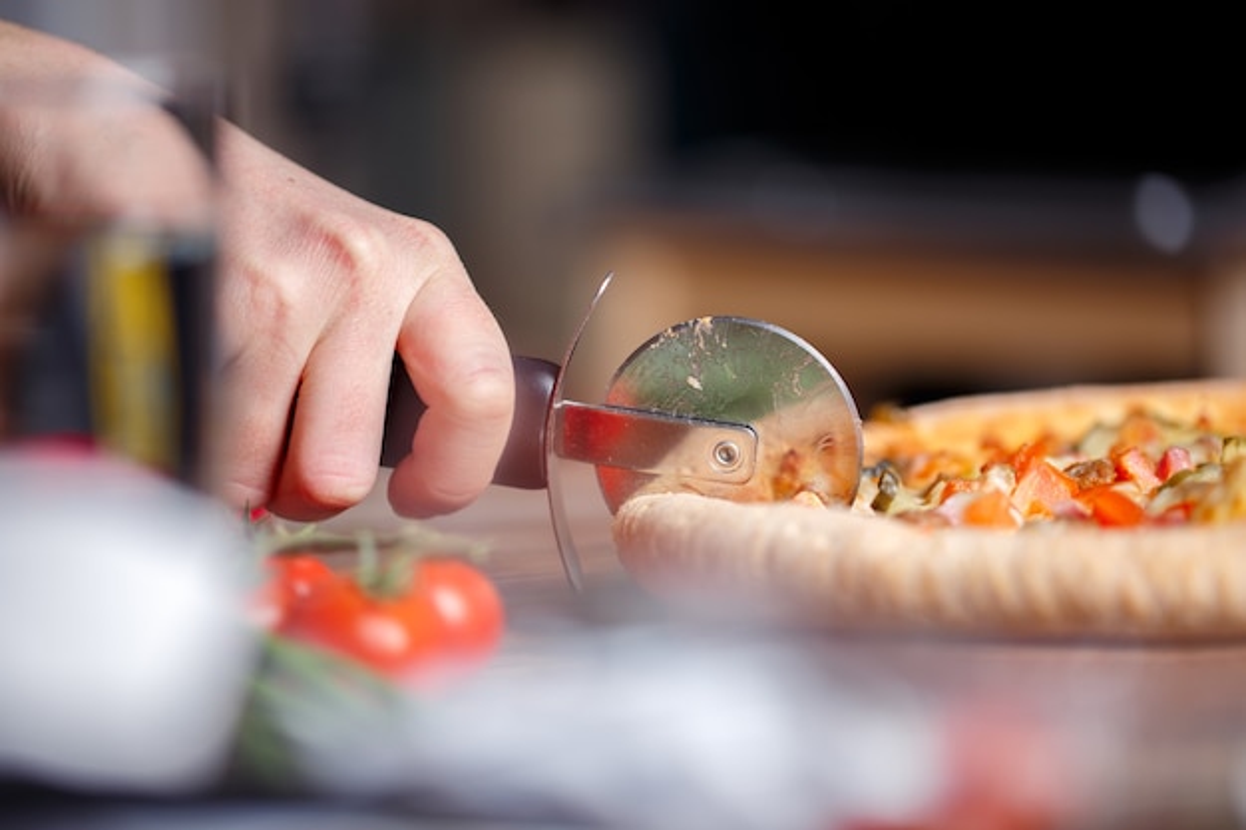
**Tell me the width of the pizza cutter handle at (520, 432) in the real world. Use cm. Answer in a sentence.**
A gripper closing on the pizza cutter handle at (520, 432) needs an opening of about 3 cm.

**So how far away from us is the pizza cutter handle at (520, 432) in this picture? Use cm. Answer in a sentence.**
The z-distance from the camera to the pizza cutter handle at (520, 432) is 73 cm.

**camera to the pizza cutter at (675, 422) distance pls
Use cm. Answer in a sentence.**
From the look of it, the pizza cutter at (675, 422) is 70 cm from the camera.

